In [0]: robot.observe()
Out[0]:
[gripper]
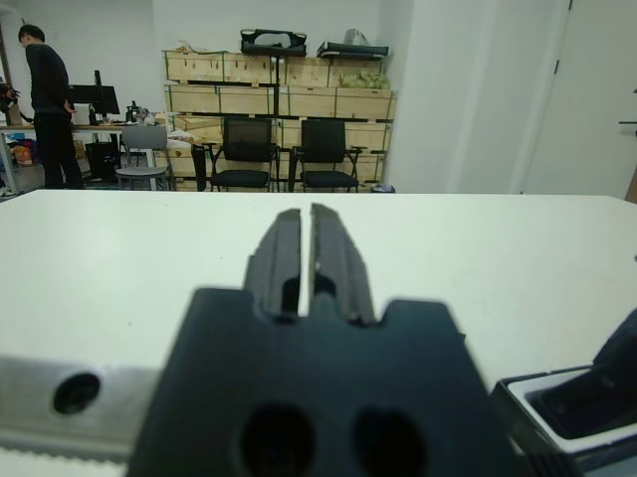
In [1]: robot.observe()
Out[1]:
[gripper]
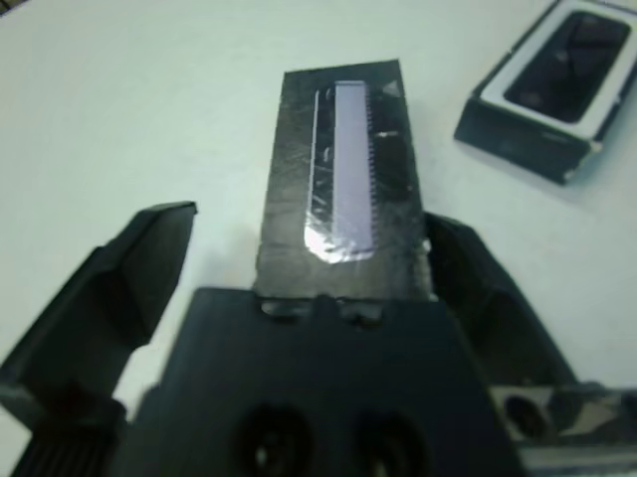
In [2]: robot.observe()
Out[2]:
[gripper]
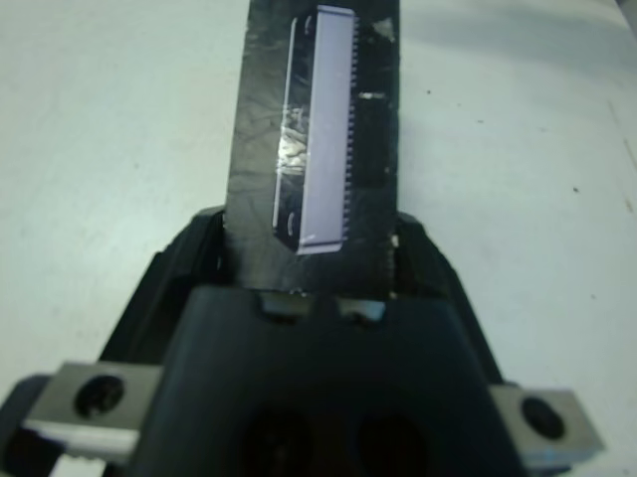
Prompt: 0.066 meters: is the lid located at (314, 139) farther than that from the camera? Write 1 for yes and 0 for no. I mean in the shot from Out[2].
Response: 1

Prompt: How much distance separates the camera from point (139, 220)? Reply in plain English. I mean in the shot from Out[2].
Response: The photo places point (139, 220) at a depth of 0.13 meters.

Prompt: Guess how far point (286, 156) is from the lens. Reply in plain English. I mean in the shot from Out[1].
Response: The estimated depth of point (286, 156) from the camera is 0.11 meters.

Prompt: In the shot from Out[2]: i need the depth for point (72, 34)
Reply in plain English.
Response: Along the camera's viewing axis, point (72, 34) is 0.16 meters out.

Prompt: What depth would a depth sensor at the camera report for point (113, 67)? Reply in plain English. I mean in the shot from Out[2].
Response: Relative to the camera, point (113, 67) sits at a depth of 0.15 meters.

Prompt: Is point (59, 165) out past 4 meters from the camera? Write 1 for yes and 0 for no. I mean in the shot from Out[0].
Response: 0

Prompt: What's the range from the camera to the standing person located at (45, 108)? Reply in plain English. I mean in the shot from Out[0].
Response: Seen from the camera, the standing person located at (45, 108) lies at a depth of 2.34 meters.

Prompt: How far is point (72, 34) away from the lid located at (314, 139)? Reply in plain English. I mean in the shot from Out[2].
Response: The actual distance between point (72, 34) and the lid located at (314, 139) is close to 0.16 meters.

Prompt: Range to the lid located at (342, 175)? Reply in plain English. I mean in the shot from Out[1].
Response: The camera depth at the lid located at (342, 175) is 0.10 meters.

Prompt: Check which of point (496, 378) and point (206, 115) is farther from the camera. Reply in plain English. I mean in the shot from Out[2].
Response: Out of point (496, 378) and point (206, 115), the one further from the camera is point (206, 115).

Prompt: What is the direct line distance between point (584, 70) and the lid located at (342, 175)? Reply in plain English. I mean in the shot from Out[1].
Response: The distance from point (584, 70) to the lid located at (342, 175) is 0.13 meters.

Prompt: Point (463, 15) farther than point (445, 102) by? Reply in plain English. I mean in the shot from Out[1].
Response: Seen from the camera, point (463, 15) lies further off than point (445, 102) by about 0.03 meters.

